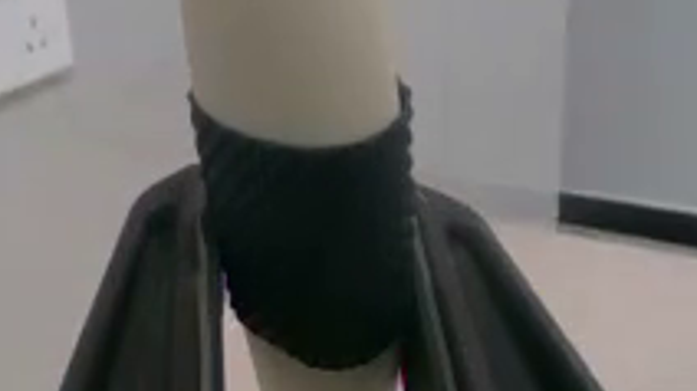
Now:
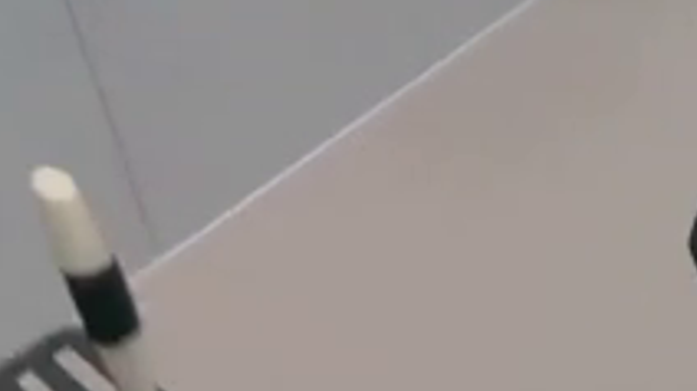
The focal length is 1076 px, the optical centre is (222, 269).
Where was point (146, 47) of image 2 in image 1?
out of view
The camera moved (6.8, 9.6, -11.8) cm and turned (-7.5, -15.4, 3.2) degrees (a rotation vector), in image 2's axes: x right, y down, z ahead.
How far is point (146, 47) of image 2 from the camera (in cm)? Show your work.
Match in image 1: out of view, so can't triangulate
Depth by eye ≈ 83.2 cm
